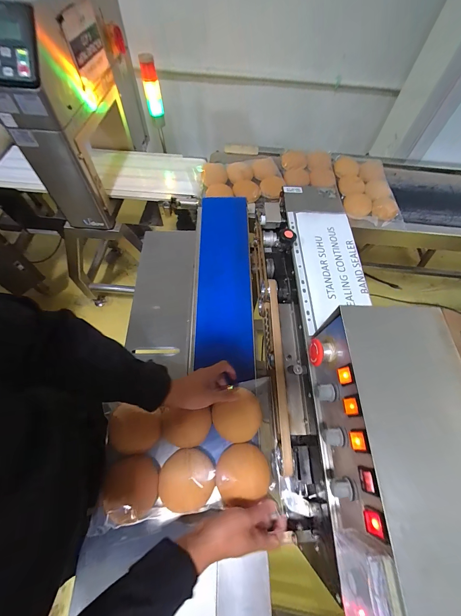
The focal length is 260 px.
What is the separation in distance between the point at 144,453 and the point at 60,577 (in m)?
0.198

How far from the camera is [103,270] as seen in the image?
65.01 inches

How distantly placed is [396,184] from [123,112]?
104.1 cm

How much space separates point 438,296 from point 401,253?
41.7 centimetres

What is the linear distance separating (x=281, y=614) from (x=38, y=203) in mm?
2039

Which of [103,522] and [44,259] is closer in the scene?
[103,522]

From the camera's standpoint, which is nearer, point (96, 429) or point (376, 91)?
point (96, 429)

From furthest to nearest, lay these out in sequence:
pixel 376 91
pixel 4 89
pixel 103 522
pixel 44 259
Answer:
pixel 44 259, pixel 376 91, pixel 4 89, pixel 103 522

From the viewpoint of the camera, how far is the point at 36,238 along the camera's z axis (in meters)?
1.441

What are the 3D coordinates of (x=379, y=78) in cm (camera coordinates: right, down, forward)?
(71.4, -109.8, 123.1)

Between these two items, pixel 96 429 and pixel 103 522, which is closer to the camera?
pixel 103 522

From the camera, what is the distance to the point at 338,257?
0.547 m

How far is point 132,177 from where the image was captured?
946 millimetres

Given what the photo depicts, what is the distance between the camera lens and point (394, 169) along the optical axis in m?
1.042

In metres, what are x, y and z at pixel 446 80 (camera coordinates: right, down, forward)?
(0.696, -0.731, 0.827)

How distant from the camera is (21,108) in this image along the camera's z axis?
611 millimetres

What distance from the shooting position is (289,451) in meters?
0.431

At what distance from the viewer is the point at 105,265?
1.627 metres

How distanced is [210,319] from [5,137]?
1047 millimetres

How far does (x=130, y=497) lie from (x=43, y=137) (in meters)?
0.861

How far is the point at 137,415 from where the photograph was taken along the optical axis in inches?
19.71

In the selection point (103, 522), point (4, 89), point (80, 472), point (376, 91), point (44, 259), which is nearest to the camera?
point (103, 522)

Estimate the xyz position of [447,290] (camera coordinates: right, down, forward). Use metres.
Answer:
(1.291, -0.102, 1.531)
